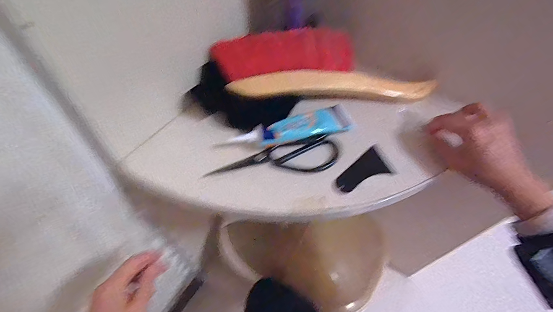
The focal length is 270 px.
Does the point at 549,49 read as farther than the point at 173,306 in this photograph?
No

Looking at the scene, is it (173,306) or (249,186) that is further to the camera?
(173,306)

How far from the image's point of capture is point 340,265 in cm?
71.7

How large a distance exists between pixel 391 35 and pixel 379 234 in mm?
500

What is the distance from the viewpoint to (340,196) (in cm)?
36.3

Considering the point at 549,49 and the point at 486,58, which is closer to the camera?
the point at 549,49

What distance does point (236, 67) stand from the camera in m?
0.440

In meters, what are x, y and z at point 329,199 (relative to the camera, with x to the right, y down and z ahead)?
(0.071, 0.058, 0.363)

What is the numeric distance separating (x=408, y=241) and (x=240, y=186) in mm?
545

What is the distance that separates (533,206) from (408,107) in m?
0.216

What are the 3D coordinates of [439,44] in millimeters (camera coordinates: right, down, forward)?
(260, -178, 438)

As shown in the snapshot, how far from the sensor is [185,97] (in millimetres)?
434

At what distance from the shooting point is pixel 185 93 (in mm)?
433

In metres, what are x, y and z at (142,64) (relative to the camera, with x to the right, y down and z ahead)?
(-0.196, -0.134, 0.402)

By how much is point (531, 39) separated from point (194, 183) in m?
0.412

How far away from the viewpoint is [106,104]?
0.370 metres

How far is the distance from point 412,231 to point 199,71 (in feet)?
2.052

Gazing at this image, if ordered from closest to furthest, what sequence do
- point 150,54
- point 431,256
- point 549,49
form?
1. point 549,49
2. point 150,54
3. point 431,256

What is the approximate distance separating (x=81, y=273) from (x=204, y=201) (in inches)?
11.35

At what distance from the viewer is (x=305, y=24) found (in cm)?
44.2

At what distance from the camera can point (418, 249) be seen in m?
0.699

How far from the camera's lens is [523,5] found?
272 mm

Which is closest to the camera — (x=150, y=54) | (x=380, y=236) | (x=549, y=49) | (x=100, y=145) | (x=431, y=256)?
(x=549, y=49)
